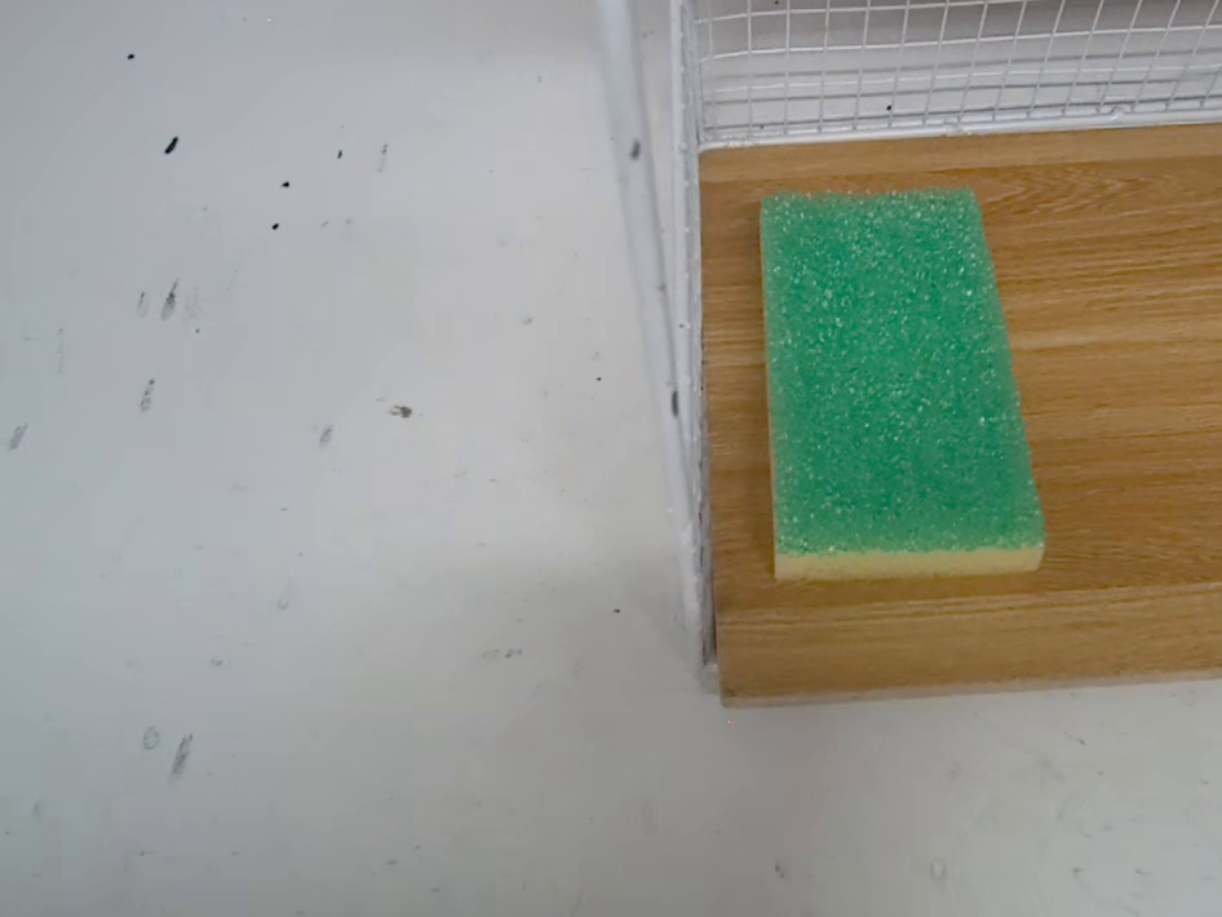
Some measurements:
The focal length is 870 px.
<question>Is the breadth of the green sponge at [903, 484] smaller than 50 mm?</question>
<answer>No</answer>
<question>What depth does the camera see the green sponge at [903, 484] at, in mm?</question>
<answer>223 mm</answer>
